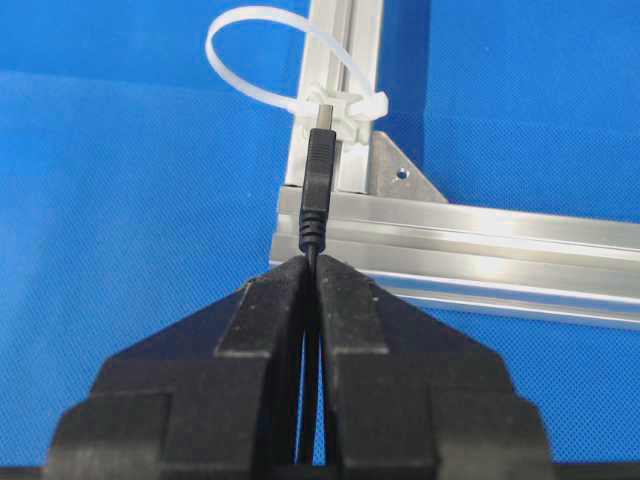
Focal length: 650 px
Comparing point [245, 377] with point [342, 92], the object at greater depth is point [342, 92].
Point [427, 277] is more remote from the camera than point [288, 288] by 9.1 cm.
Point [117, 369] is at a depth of 7.9 cm.
